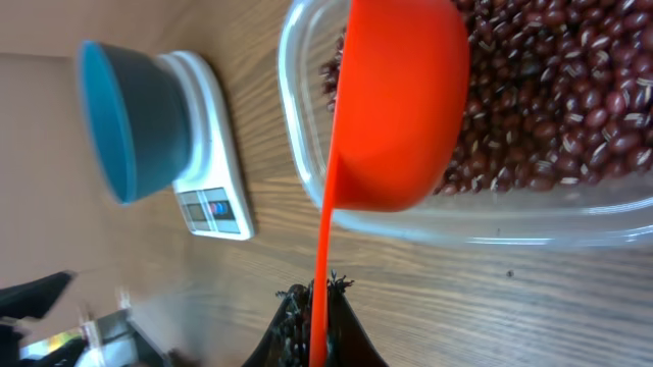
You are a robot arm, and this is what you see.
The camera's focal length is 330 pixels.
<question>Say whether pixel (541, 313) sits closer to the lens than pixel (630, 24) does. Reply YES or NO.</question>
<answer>NO</answer>
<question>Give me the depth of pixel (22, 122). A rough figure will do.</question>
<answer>34 in</answer>
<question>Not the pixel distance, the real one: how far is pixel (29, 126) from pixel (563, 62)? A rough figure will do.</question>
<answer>45 in</answer>
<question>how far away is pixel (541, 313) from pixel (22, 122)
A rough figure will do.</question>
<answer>45 in</answer>
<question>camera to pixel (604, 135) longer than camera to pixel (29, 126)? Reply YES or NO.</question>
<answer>NO</answer>
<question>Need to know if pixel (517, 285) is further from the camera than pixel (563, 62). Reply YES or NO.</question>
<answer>YES</answer>
